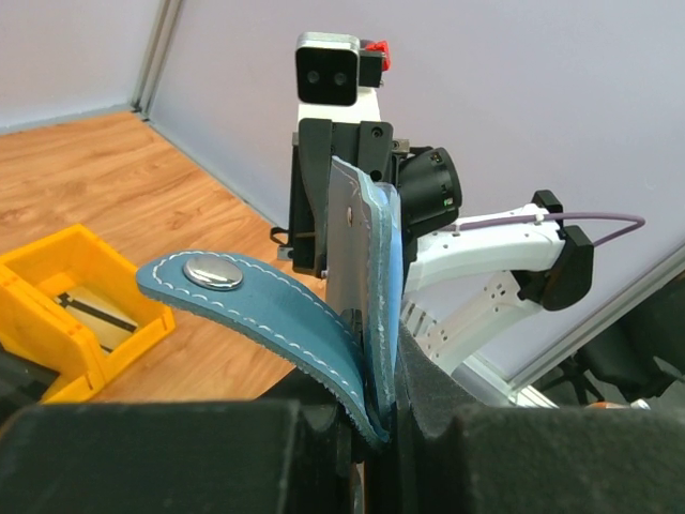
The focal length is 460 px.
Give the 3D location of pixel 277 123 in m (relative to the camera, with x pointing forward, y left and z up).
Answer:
(0.949, 0.129, 0.269)

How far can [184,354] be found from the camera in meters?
0.662

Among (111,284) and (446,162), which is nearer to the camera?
(446,162)

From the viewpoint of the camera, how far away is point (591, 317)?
2.792 feet

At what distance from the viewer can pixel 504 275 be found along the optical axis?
1.866ft

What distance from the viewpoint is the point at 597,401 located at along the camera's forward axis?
2.490 metres

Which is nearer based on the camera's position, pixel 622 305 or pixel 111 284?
pixel 111 284

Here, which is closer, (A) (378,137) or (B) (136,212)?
(A) (378,137)

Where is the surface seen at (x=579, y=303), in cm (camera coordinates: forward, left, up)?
(85.3, -45.7, -9.0)

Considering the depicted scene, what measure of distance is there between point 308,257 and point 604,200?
2.196 feet

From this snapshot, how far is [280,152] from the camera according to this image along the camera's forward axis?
975mm

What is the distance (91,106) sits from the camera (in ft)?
3.049

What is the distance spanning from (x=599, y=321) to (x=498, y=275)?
410 millimetres

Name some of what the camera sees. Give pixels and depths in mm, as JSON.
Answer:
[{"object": "holder", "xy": [378, 268], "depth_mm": 87}]

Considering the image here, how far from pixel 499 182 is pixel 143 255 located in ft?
2.014

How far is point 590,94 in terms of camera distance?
0.707m

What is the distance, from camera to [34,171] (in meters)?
0.755

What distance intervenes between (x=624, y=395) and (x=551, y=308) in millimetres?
2154
